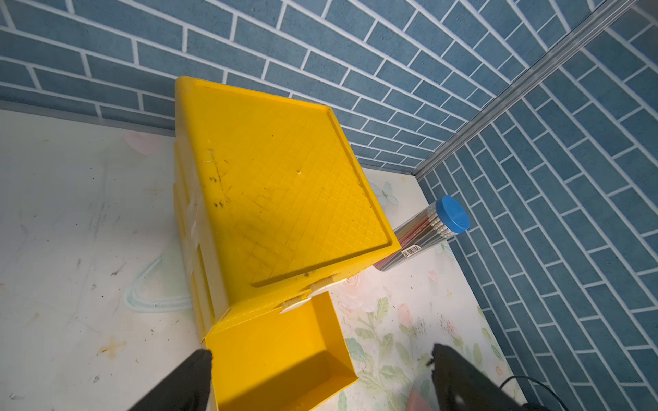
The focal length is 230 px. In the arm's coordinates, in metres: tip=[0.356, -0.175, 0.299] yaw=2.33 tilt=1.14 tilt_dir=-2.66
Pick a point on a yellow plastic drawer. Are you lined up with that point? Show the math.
Yellow plastic drawer: at (284, 223)
Where the gripper would land if lowered vertically: (212, 375)
Offset right in the image ≈ 0.002 m
Offset up in the image ≈ 0.096 m
Image right, in the arm's axes = (cos(yaw), sin(yaw)) = (cos(2.33), sin(2.33)) = (-0.688, 0.725)
Image up, in the arm's axes = (-sin(yaw), cos(yaw)) = (-0.725, -0.688)
Move = offset right × image right + offset up × image up = 0.002 × (-0.688, 0.725) + 0.096 × (-0.725, -0.688) = (-0.071, -0.065) m
New position = tip + move = (0.356, -0.175) + (-0.071, -0.065) = (0.285, -0.240) m
Length of the move = √((-0.071)² + (-0.065)²) = 0.096 m
Lined up (within 0.02 m)? 0.096 ≥ 0.02, so no
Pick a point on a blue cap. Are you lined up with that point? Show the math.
Blue cap: at (451, 211)
Where the gripper would land if lowered vertically: (212, 375)
Offset right in the image ≈ 0.303 m
Offset up in the image ≈ 0.219 m
Image right, in the arm's axes = (cos(yaw), sin(yaw)) = (cos(2.33), sin(2.33)) = (-0.688, 0.725)
Image up, in the arm's axes = (-sin(yaw), cos(yaw)) = (-0.725, -0.688)
Move = offset right × image right + offset up × image up = 0.303 × (-0.688, 0.725) + 0.219 × (-0.725, -0.688) = (-0.367, 0.069) m
New position = tip + move = (0.356, -0.175) + (-0.367, 0.069) = (-0.011, -0.106) m
Length of the move = √((-0.367)² + 0.069²) = 0.373 m
Lined up (within 0.02 m)? 0.373 ≥ 0.02, so no
